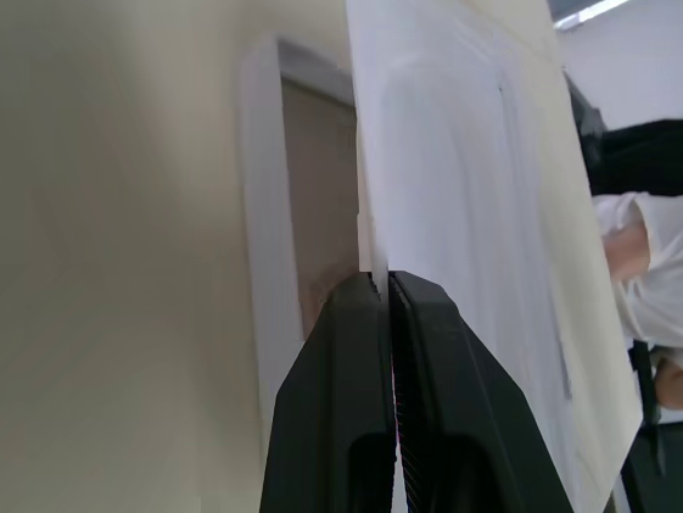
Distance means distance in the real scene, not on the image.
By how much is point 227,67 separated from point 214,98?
13 mm

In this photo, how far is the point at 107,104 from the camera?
0.403 ft

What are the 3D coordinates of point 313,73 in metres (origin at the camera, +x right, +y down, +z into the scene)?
(-0.011, -0.069, 0.180)

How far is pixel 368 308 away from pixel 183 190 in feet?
0.265

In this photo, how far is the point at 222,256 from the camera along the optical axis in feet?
0.465

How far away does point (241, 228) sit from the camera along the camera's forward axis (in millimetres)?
148

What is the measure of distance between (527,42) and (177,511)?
448 millimetres

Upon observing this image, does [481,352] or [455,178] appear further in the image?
[455,178]

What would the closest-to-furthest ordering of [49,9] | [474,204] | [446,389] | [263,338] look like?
[446,389] → [49,9] → [263,338] → [474,204]

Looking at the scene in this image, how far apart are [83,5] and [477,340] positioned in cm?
12.7

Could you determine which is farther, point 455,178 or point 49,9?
point 455,178

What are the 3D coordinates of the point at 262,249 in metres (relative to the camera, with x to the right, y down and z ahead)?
(-0.025, -0.002, 0.153)

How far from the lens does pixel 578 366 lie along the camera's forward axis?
0.359m

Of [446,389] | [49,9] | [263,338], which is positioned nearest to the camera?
[446,389]

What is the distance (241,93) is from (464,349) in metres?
0.122

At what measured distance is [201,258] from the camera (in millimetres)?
137

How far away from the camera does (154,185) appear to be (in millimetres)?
129

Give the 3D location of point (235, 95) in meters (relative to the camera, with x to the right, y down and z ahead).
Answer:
(-0.035, -0.053, 0.156)

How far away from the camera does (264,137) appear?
0.528ft

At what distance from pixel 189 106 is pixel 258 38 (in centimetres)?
4.4

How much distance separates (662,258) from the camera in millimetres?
960

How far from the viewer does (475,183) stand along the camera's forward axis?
0.191 meters

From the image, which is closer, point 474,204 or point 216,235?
point 216,235
